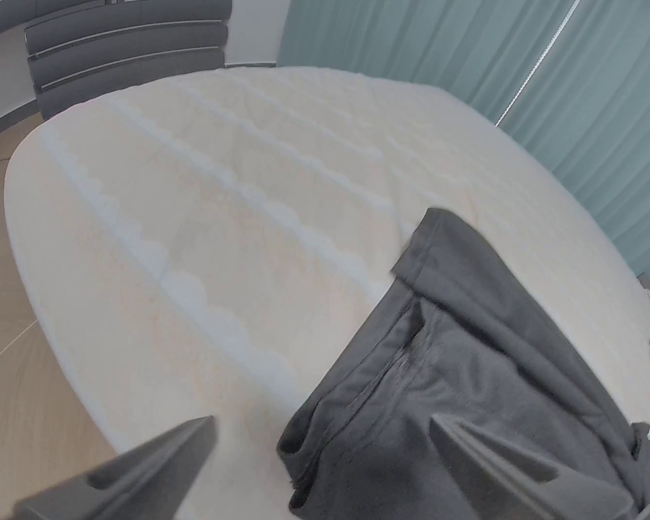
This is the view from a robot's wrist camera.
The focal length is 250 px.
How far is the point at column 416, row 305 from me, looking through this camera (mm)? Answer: 149 mm
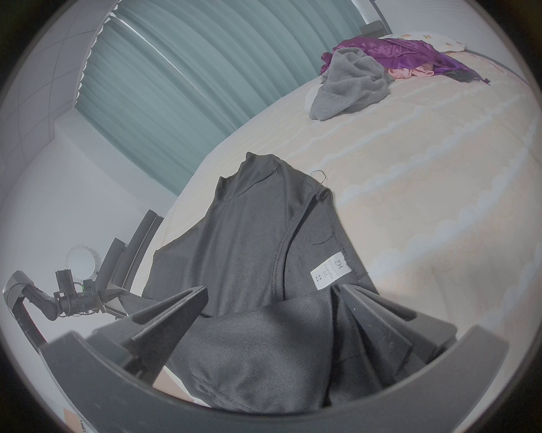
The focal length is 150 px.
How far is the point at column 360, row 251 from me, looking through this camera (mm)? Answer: 107 mm
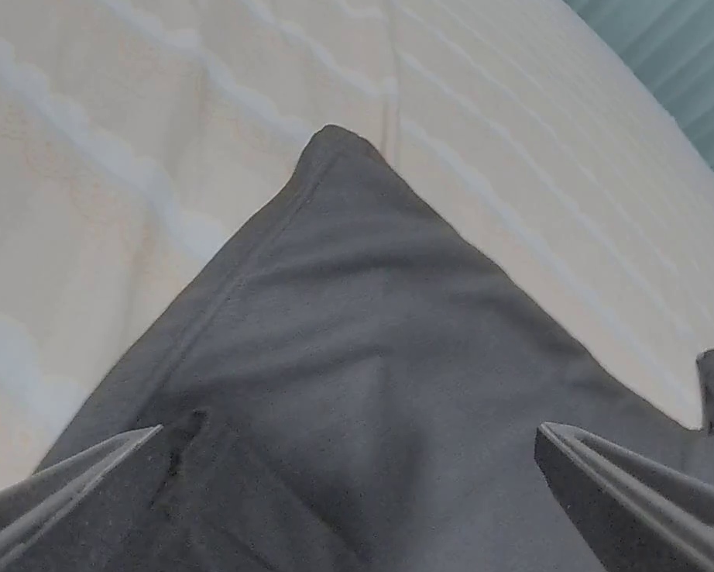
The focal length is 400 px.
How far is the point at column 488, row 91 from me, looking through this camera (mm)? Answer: 313 mm
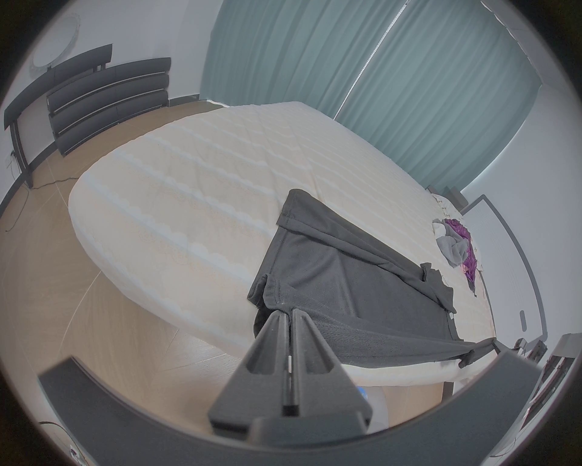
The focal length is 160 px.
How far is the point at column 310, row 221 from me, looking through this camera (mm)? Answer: 261 mm
